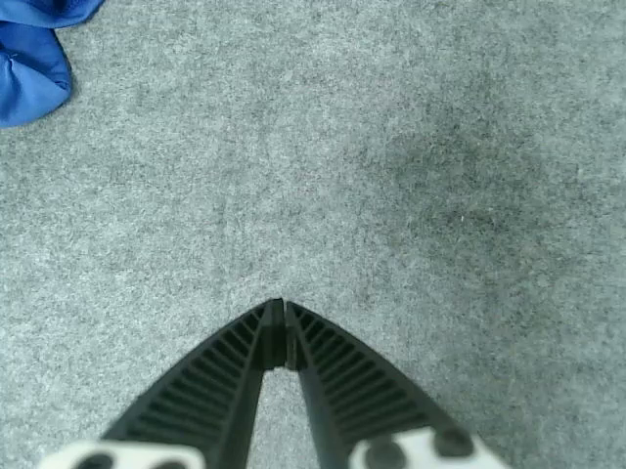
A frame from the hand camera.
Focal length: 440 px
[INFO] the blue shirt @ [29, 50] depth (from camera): 23 centimetres.
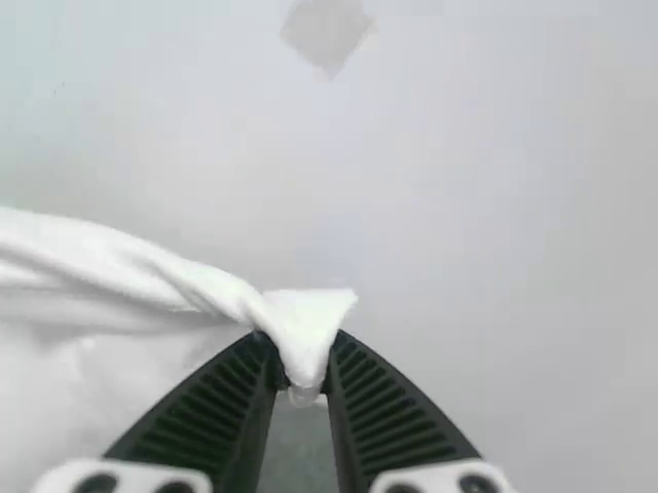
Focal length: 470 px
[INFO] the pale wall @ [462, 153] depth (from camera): 43 centimetres.
